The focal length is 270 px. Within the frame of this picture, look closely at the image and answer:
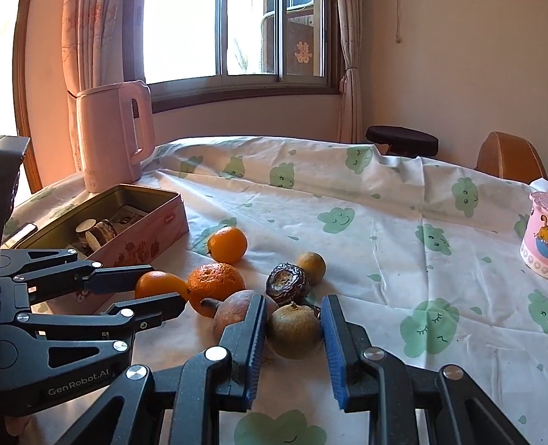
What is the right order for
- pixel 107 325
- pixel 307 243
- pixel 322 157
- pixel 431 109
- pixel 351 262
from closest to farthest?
pixel 107 325 < pixel 351 262 < pixel 307 243 < pixel 322 157 < pixel 431 109

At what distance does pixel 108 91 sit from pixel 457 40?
8.189ft

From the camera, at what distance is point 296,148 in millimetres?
435

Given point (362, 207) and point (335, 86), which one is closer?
point (362, 207)

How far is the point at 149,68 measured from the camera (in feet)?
3.59

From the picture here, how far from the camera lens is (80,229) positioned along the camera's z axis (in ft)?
0.90

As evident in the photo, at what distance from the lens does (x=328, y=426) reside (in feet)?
0.39

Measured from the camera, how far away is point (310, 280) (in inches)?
8.57

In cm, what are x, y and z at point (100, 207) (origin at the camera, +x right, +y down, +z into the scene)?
(-25.8, -2.4, 33.4)

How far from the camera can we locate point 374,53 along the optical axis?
6.667 ft

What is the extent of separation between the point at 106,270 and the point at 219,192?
0.27m

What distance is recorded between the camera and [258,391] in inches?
5.63

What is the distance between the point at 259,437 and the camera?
115mm

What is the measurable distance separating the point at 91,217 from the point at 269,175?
288 mm

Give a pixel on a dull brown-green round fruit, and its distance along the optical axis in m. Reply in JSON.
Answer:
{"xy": [295, 331], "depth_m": 0.104}

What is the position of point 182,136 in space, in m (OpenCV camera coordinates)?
(-0.487, -0.458, 1.308)

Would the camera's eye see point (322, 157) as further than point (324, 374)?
Yes

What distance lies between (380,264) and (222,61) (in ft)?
5.09
